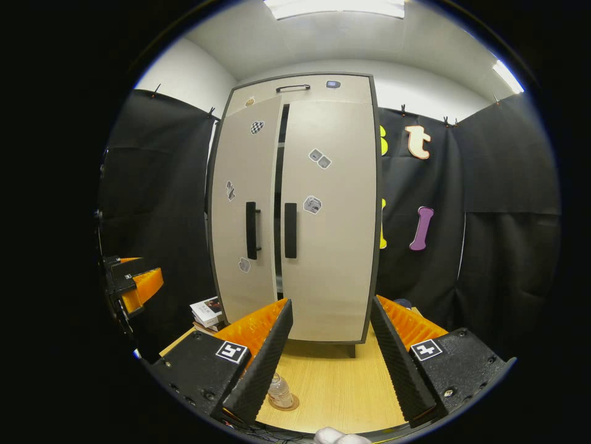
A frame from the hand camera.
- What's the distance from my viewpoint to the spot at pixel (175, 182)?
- 94.4 centimeters
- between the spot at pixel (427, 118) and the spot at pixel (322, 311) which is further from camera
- the spot at pixel (427, 118)
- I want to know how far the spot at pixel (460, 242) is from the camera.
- 82.3 centimeters
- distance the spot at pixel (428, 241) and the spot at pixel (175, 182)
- 161.3 centimeters
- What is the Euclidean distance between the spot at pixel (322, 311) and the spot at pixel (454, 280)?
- 106.7 centimeters
